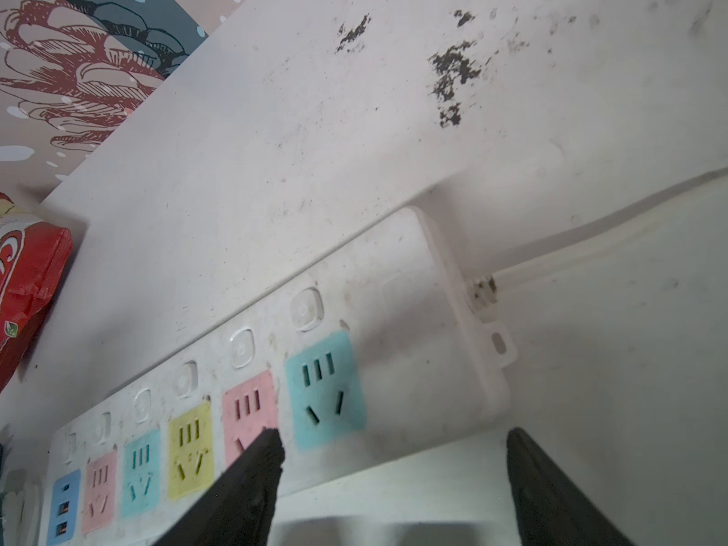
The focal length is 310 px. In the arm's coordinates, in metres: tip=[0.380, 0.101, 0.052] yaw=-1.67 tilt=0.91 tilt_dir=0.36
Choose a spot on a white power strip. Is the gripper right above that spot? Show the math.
White power strip: at (362, 361)
Going straight down, the gripper lands at: (401, 439)
Offset right in the image ≈ -0.014 m
Offset up in the image ≈ 0.023 m
Image right, in the arm's axes = (cos(yaw), sin(yaw)) = (cos(-1.67), sin(-1.67)) = (-0.099, -0.995)
Image up, in the arm's axes = (-sin(yaw), cos(yaw)) = (0.995, -0.099)
Move = offset right × image right + offset up × image up = -0.014 × (-0.099, -0.995) + 0.023 × (0.995, -0.099) = (0.024, 0.012) m
Target = tip + move = (0.380, 0.101) + (0.024, 0.012) = (0.404, 0.113) m
Length of the move = √(0.024² + 0.012²) = 0.027 m
Lined up (within 0.02 m)? 0.027 ≥ 0.02, so no
